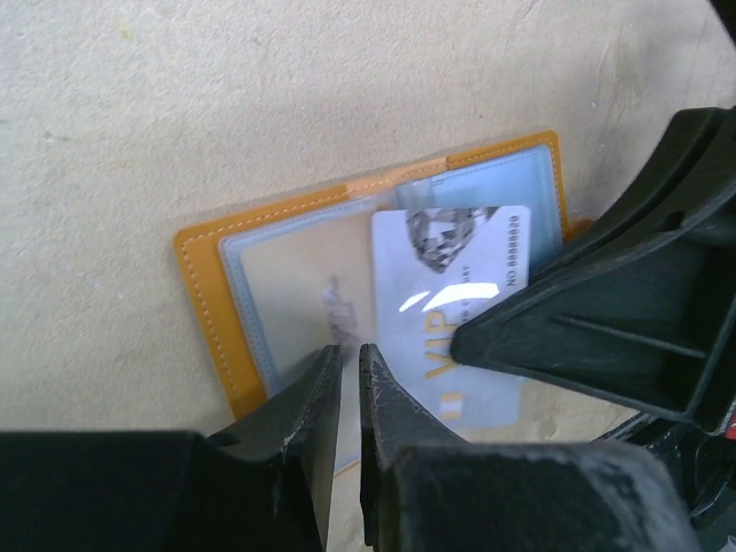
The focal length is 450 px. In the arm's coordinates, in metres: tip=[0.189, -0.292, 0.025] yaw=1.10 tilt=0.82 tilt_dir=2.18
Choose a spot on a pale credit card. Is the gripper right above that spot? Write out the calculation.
Pale credit card: pixel (445, 263)
Spot straight below the gripper: (332, 344)
Gap right in the image ~ 0.036 m
Gap up in the image ~ 0.029 m
Image right, in the arm's axes = (cos(yaw), sin(yaw)) = (cos(1.10), sin(1.10)) = (0.454, 0.891)
Image up, in the arm's axes = (-sin(yaw), cos(yaw)) = (-0.891, 0.454)
Move = gap right * image right + gap up * image up = 0.036 * (0.454, 0.891) + 0.029 * (-0.891, 0.454) = (-0.009, 0.045) m
New position = tip + move = (0.189, -0.292) + (-0.009, 0.045) = (0.180, -0.247) m
Length of the move = sqrt((-0.009)**2 + 0.045**2) = 0.046 m
Lined up (within 0.02 m)? 0.046 >= 0.02, so no
